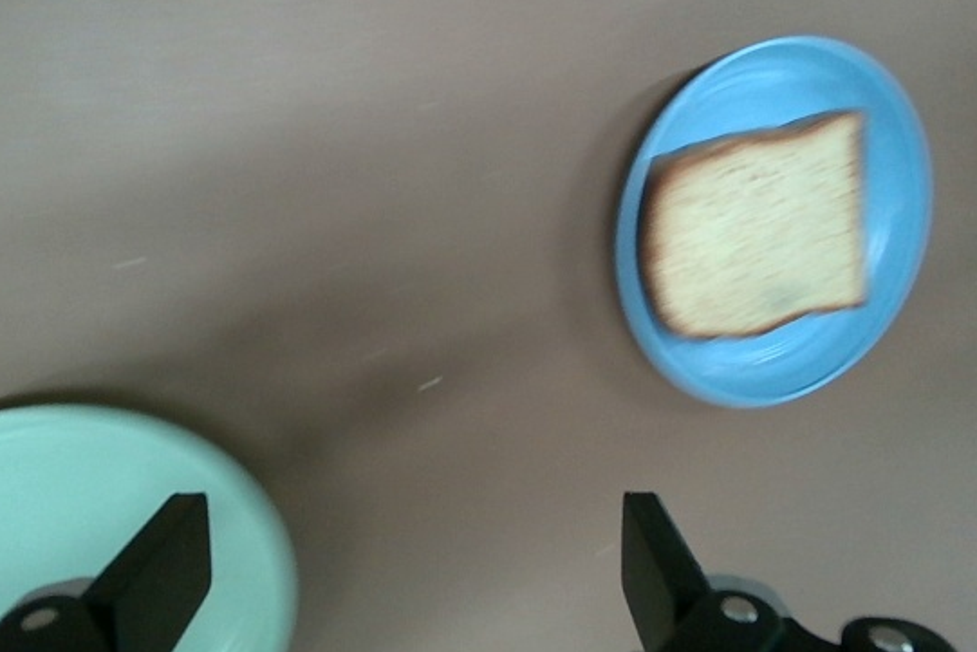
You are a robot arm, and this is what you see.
Question: find the forward offset of the blue plate at (900, 161) from the fingertips along the gripper's axis
(Unit: centimetres) Tell me briefly.
Answer: Approximately 25.0 centimetres.

Question: Estimate the gripper-frame move that brings the fingertips to the mint-green plate at (26, 524). (Unit: centimetres) Answer in a sentence.
Answer: The move is 17.8 centimetres left, 7.1 centimetres down and 12.9 centimetres forward.

Question: Does the blue plate at (900, 161) sit on the left-hand side of the gripper in this picture? Reply YES or NO.
Answer: NO

